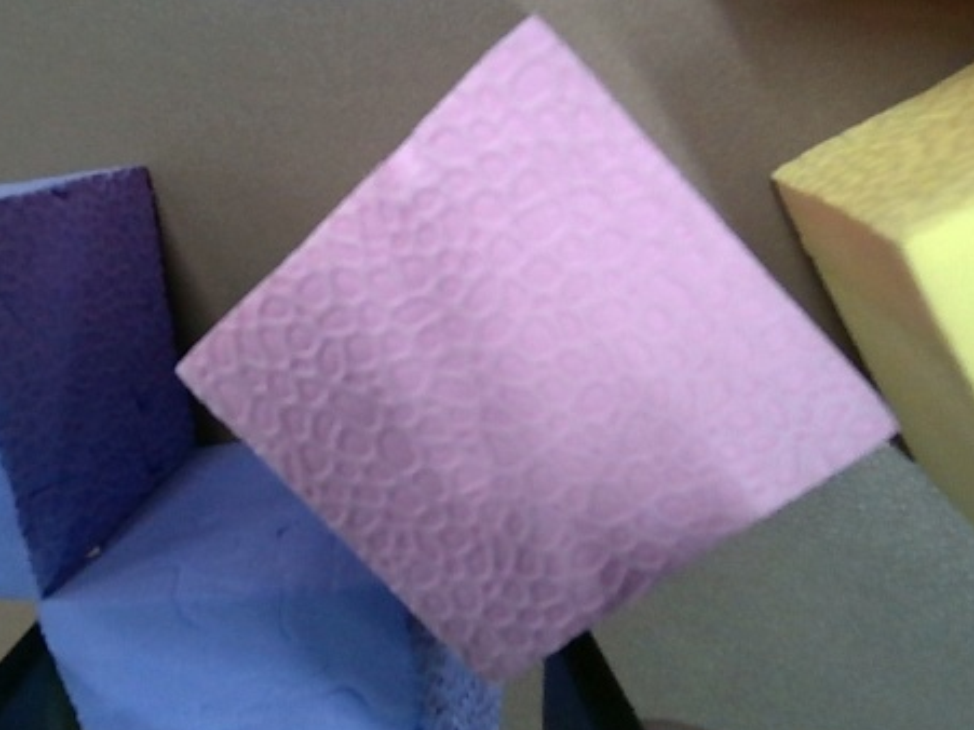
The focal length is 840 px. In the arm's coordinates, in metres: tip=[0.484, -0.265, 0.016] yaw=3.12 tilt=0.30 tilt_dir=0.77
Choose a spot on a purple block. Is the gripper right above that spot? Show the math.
Purple block: at (534, 355)
Where the gripper would land: (314, 669)
Offset right in the image ≈ 0.039 m
Offset up in the image ≈ 0.080 m
Image right, in the arm's axes = (cos(yaw), sin(yaw)) = (cos(3.12), sin(3.12)) = (-1.000, 0.022)
Image up, in the arm's axes = (-sin(yaw), cos(yaw)) = (-0.022, -1.000)
Move = offset right × image right + offset up × image up = 0.039 × (-1.000, 0.022) + 0.080 × (-0.022, -1.000) = (-0.041, -0.079) m
New position = tip + move = (0.484, -0.265) + (-0.041, -0.079) = (0.443, -0.344) m
Distance to move = √((-0.041)² + (-0.079)²) = 0.089 m
Lined up (within 0.02 m)? 0.089 ≥ 0.02, so no
